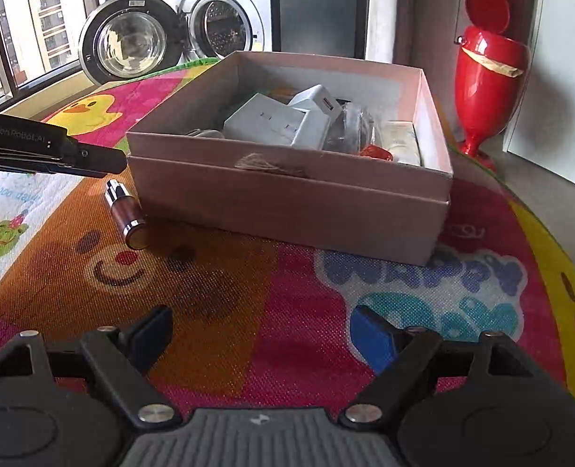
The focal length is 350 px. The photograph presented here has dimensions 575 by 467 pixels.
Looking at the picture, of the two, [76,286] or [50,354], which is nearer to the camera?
[50,354]

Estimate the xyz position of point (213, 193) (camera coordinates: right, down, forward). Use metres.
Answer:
(-0.045, -0.024, 0.210)

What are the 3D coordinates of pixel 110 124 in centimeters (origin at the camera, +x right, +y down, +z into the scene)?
(-20.9, -13.0, 36.6)

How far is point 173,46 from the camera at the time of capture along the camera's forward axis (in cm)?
142.8

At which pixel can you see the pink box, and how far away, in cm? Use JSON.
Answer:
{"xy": [302, 210], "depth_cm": 20.2}

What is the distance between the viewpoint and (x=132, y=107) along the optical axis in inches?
15.71

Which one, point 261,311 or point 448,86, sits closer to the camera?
point 261,311

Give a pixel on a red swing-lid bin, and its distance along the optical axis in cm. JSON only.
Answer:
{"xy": [487, 64], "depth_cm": 86.9}

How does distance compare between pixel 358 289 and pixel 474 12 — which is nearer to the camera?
pixel 358 289

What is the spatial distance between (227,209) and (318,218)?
0.057 m

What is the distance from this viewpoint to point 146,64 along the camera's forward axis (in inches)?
56.74

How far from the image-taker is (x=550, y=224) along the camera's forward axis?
1.053 meters

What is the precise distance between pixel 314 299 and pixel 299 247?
0.041 metres

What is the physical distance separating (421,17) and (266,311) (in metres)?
1.343

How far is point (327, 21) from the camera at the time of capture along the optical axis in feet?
3.538

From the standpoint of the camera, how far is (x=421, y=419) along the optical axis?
0.172 feet

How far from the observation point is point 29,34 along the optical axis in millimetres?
1467

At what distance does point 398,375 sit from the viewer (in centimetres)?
6.9

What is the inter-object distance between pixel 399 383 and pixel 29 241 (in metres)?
0.277
